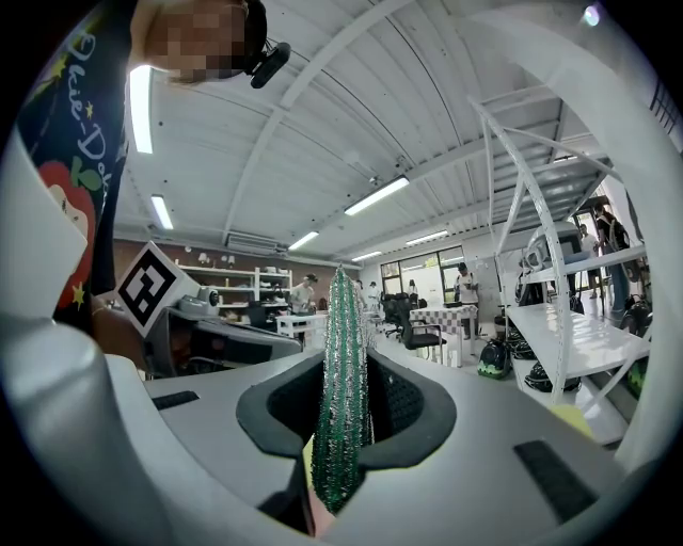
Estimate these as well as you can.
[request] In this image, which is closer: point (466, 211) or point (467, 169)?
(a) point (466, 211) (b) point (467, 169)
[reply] b
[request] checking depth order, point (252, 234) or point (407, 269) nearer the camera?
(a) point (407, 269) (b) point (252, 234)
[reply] b
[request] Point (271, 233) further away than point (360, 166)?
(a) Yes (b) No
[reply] a
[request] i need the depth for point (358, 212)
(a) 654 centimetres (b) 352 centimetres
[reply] b
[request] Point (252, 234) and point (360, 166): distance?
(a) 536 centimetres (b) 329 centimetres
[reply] b
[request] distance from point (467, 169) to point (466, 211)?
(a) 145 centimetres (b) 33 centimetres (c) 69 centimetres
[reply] a
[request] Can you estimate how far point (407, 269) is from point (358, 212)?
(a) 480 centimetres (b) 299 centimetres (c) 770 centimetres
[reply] b
